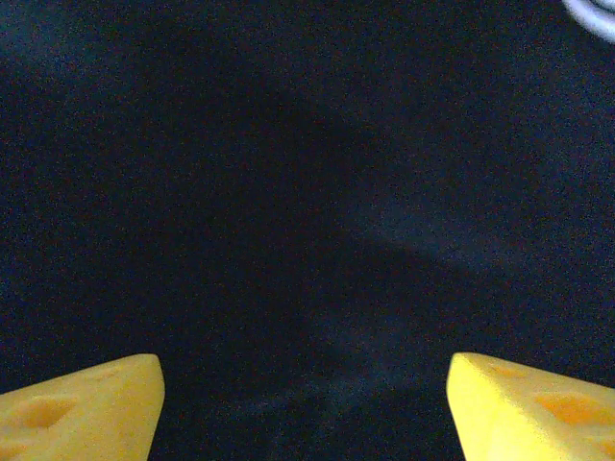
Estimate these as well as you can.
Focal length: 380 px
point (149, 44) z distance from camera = 0.099m
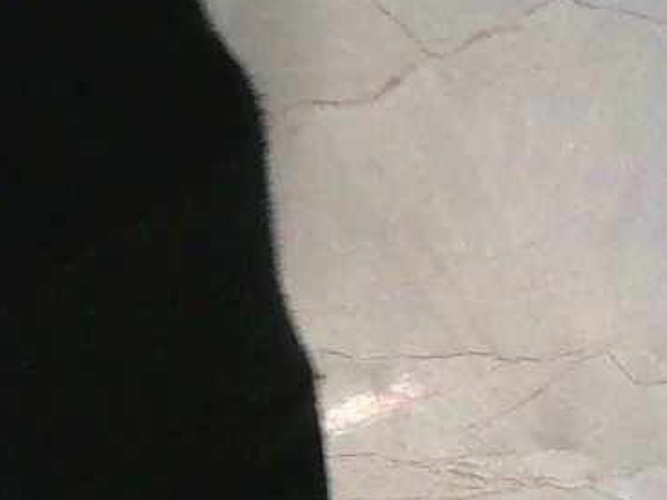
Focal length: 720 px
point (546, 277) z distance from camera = 0.169m
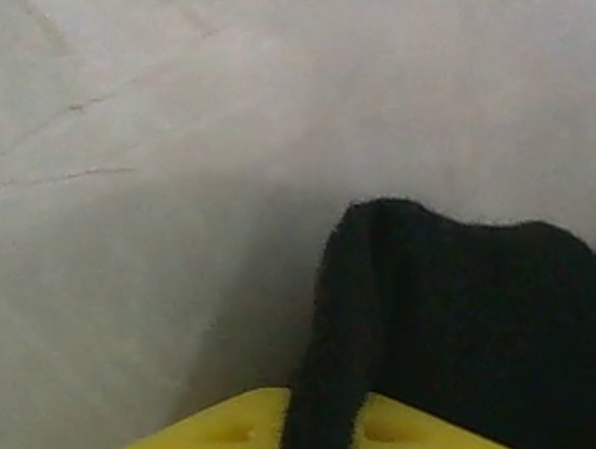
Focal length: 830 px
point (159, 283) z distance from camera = 0.095m
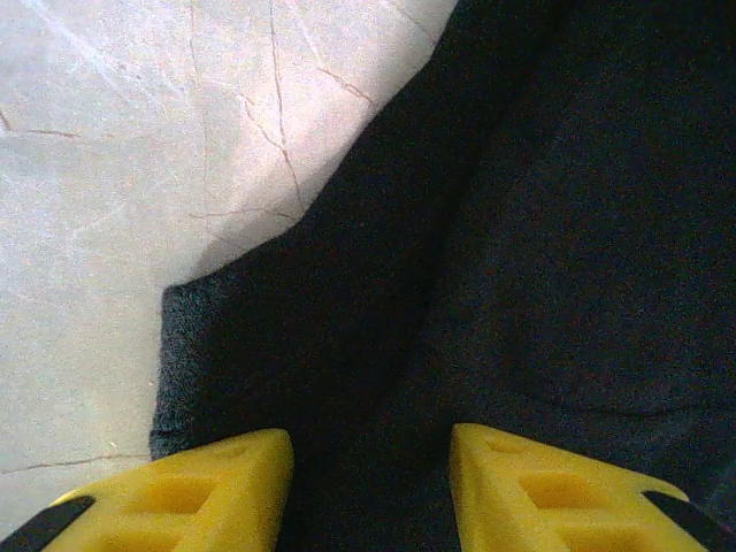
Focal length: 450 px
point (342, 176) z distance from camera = 0.084m
